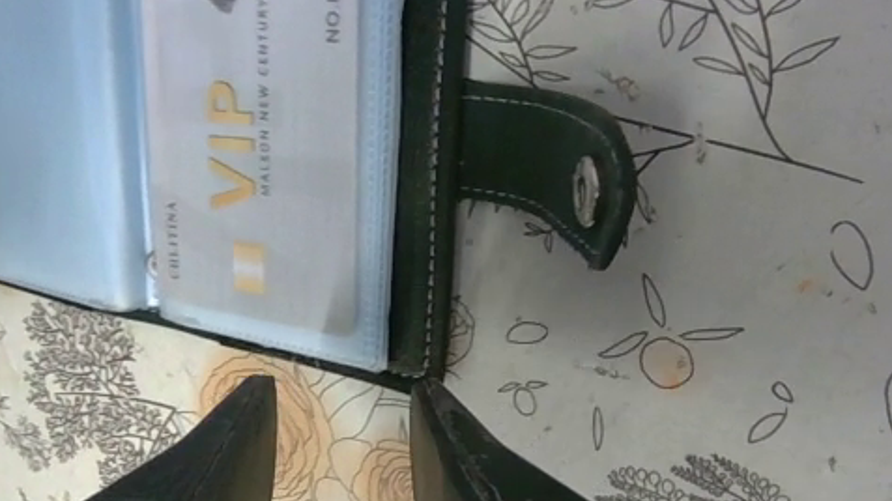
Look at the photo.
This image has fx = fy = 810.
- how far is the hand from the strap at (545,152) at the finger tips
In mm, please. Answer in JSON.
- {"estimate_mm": 57}
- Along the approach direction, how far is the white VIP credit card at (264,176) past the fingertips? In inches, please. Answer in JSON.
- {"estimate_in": 1.8}
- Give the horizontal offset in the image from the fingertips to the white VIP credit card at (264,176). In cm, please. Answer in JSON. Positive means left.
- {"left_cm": 1.6}
